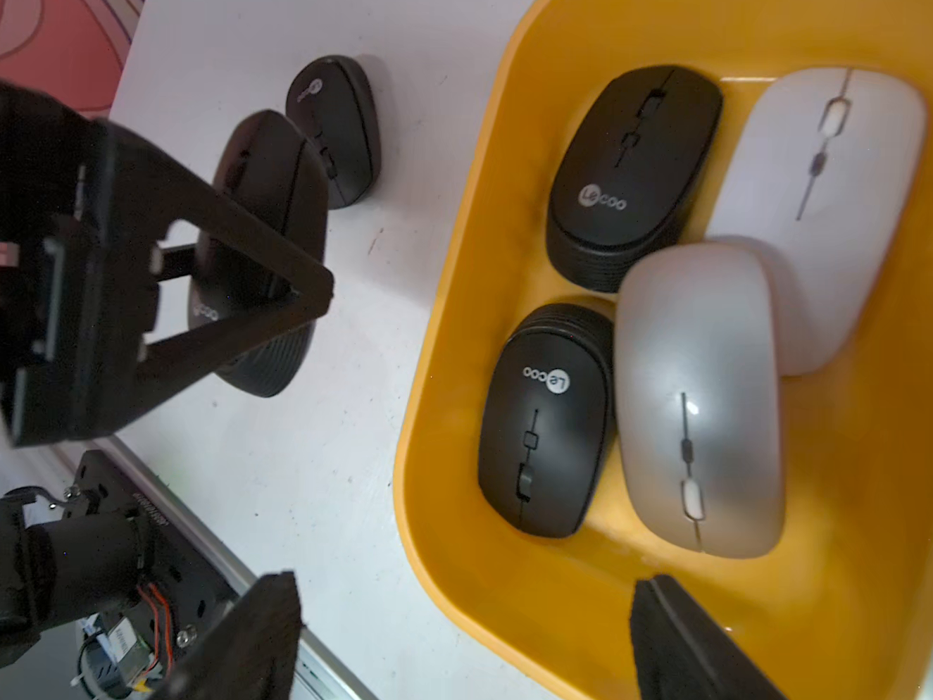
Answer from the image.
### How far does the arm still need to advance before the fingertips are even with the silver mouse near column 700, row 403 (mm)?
About 82 mm, forward only.

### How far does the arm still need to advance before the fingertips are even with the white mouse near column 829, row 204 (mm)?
About 112 mm, forward only.

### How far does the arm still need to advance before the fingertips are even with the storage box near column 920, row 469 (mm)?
About 41 mm, forward only.

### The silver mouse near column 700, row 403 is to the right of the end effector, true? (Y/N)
Y

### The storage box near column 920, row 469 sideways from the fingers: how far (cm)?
Roughly 12 cm right.

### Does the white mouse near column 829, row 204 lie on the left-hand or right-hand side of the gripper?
Right, I think.

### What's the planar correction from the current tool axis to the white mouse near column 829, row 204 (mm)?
Shift 127 mm right and 50 mm up.

